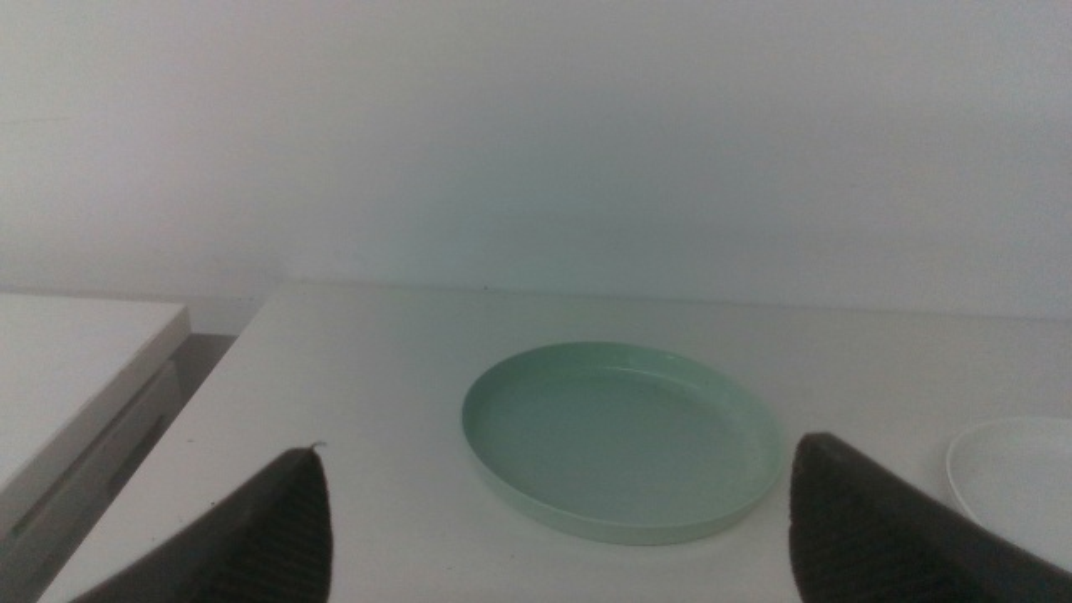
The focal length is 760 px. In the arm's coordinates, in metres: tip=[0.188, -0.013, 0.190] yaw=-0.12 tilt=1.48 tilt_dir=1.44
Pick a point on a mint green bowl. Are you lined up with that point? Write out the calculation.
Mint green bowl: pixel (627, 446)
Where the gripper would land if lowered straight down: below the picture
Offset right in the picture ≈ 0.072 m
Offset up in the picture ≈ 0.281 m
Picture right, in the arm's axes = (cos(yaw), sin(yaw)) = (cos(-0.12), sin(-0.12)) = (0.993, -0.120)
Picture up, in the arm's axes = (-sin(yaw), cos(yaw)) = (0.120, 0.993)
Move = offset right × picture right + offset up × picture up = 0.072 × (0.993, -0.120) + 0.281 × (0.120, 0.993) = (0.105, 0.270) m
Target = tip + move = (0.188, -0.013) + (0.105, 0.270) = (0.293, 0.257) m
Length of the move = √(0.105² + 0.270²) = 0.290 m
Lined up (within 0.02 m)? 0.290 ≥ 0.02, so no
